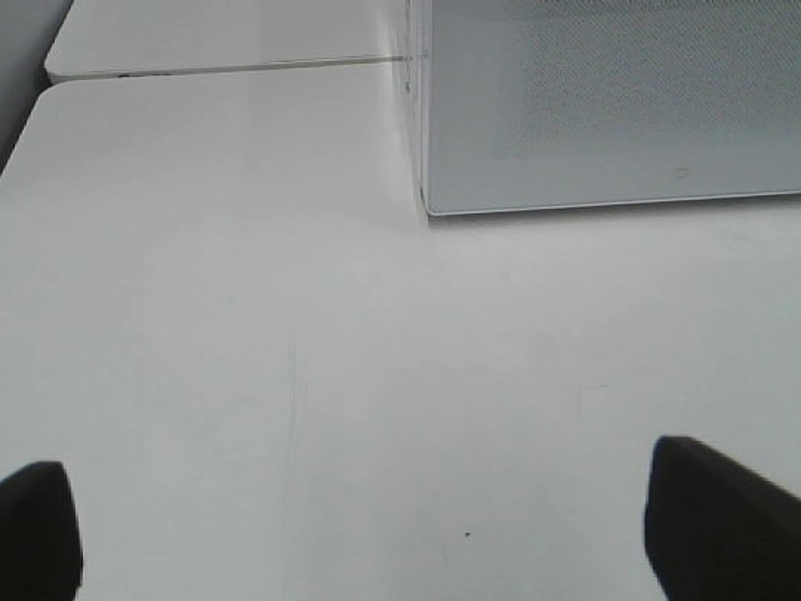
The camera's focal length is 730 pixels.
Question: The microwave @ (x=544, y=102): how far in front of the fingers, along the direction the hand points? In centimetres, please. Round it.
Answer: 37 centimetres or so.

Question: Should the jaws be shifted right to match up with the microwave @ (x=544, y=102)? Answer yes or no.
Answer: yes

